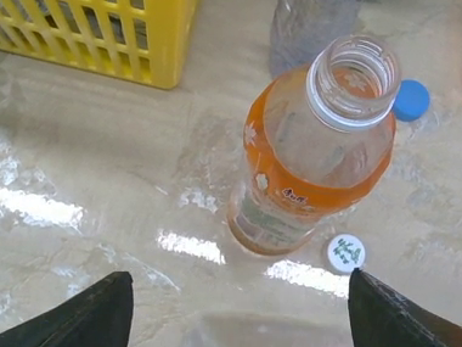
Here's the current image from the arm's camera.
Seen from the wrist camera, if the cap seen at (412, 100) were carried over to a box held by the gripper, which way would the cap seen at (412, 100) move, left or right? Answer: Left
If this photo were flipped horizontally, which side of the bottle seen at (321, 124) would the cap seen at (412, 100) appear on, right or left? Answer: Left
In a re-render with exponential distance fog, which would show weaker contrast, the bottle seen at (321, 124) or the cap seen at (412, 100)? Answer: The cap
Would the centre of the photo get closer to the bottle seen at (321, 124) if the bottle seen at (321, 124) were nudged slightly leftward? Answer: Yes
